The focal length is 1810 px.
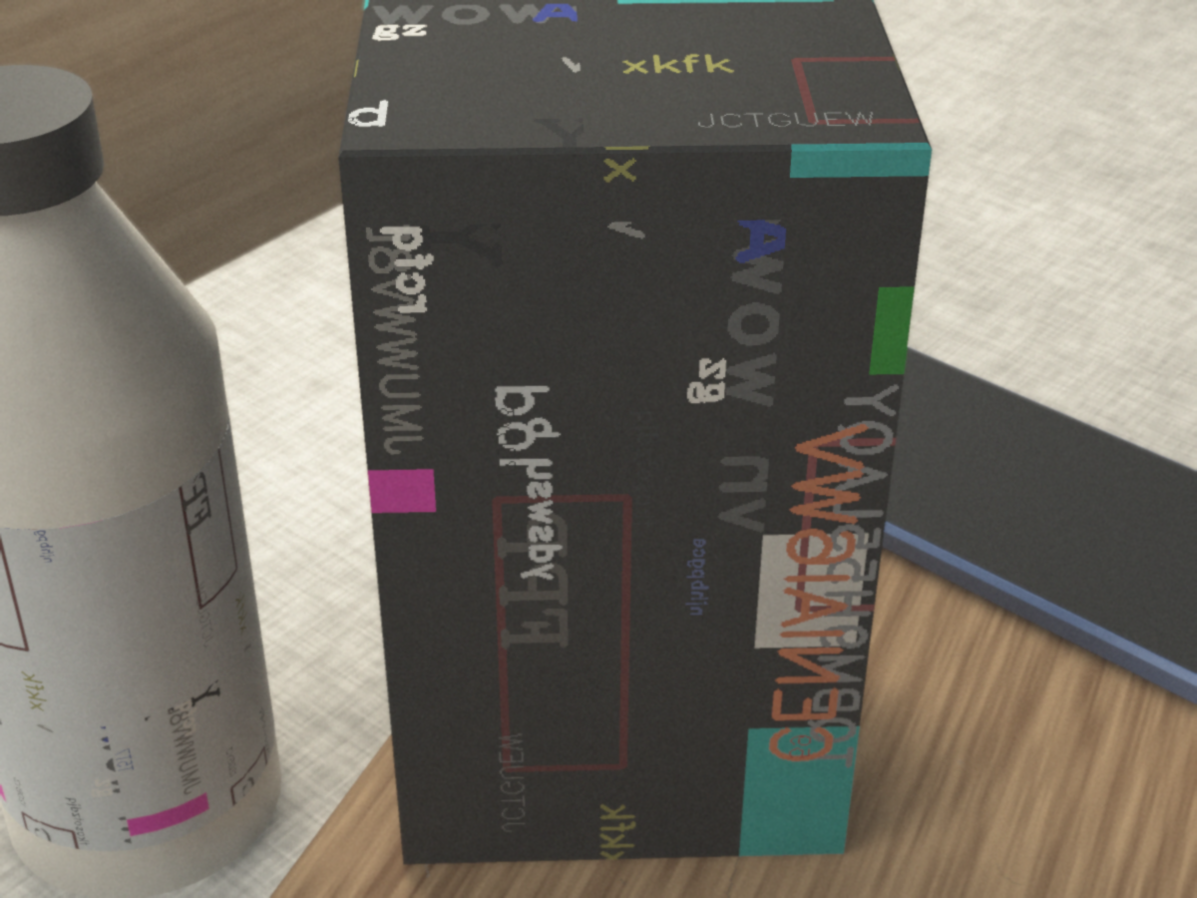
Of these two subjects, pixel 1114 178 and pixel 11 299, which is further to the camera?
pixel 1114 178

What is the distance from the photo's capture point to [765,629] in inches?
13.52

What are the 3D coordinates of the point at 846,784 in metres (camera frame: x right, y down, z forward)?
(0.051, 0.069, 0.370)

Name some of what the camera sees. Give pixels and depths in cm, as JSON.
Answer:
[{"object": "box", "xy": [628, 411], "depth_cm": 31.2}]

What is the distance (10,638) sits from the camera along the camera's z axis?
13.17 inches

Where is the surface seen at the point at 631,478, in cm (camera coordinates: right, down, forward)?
(0.6, 0.5, 32.1)

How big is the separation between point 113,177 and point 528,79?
14.22 inches

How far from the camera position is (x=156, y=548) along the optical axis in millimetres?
329

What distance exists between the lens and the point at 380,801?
1.295 ft

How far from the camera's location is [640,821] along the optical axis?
1.228 feet

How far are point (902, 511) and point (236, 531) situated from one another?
0.185m

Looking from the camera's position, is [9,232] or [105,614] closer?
[9,232]

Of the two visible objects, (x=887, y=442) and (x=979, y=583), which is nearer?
(x=887, y=442)

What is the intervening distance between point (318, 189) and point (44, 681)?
15.61 inches

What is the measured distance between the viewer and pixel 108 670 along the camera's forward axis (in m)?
0.339

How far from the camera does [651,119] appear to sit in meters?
0.290

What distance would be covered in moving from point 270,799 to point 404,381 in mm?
129

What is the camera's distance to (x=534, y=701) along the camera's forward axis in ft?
1.157
